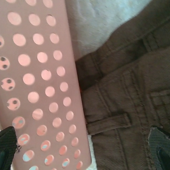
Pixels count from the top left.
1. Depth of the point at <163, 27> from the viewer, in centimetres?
12.0 cm.
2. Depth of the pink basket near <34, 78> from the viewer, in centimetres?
10.8 cm.
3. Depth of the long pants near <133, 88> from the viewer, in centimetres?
13.5 cm.
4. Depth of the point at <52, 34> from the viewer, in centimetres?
11.8 cm.
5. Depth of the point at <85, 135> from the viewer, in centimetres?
15.5 cm.
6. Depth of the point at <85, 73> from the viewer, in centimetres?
16.7 cm.
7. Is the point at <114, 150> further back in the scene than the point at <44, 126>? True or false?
True.
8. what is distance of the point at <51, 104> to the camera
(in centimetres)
12.1 cm.
